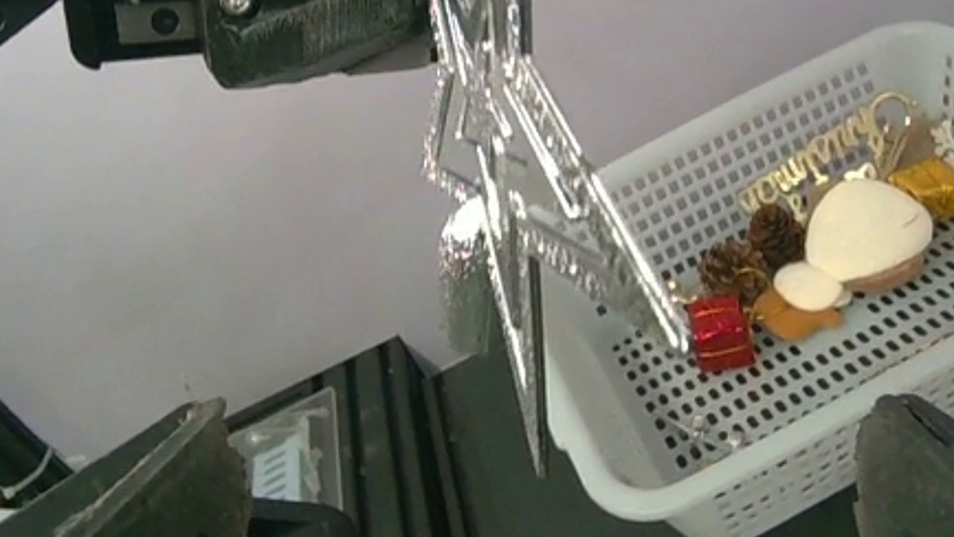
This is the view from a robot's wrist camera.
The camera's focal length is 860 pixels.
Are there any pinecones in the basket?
Yes, there are.
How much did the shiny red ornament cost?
The photo doesn't show what the red ornament cost.
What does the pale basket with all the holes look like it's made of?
Plastic
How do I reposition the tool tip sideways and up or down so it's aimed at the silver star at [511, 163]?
0.5 cm to the left, 2.9 cm up
